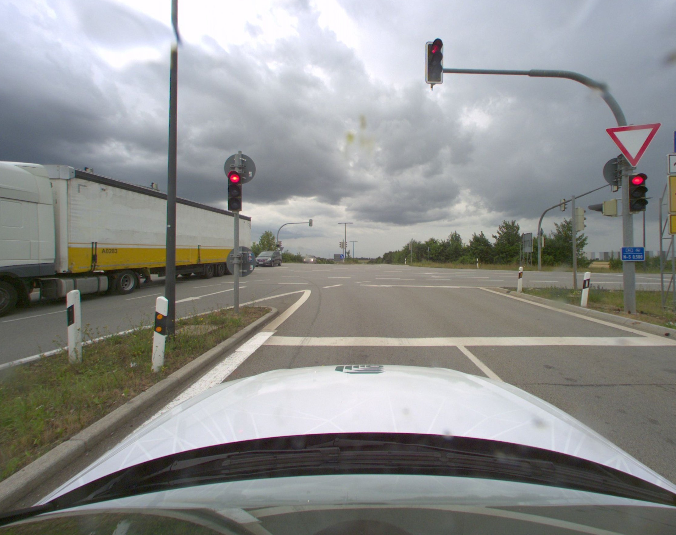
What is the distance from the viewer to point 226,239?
18900 mm

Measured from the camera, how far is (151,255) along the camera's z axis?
41.3ft

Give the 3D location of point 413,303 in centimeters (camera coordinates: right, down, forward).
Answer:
(240, 109, 918)

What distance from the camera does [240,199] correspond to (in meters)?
7.00

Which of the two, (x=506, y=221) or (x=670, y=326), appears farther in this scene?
(x=506, y=221)

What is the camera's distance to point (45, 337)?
587 cm

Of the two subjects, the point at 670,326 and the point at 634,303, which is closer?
the point at 670,326

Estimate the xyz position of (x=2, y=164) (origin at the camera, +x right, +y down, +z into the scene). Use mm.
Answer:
(-8336, -2540, 7800)

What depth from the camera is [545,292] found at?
1081 centimetres

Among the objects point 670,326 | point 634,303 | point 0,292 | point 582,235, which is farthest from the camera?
point 582,235

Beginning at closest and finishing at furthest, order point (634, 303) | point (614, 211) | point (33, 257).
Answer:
point (614, 211) < point (33, 257) < point (634, 303)

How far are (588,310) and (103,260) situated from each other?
14.6 metres

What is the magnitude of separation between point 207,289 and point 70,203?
508 cm

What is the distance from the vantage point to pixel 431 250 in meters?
48.1

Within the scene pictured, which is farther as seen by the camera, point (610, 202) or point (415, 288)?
point (415, 288)

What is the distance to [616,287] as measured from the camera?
523 inches

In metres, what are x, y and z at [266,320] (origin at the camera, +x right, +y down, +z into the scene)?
(-1.57, 1.15, 6.78)

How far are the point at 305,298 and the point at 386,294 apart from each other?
3160 mm

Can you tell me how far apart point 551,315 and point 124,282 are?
45.6 ft

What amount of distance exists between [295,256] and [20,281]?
5298 cm

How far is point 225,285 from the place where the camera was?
45.8 ft

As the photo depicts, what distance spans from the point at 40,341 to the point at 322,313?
17.3 feet

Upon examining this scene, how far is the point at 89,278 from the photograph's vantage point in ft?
32.9
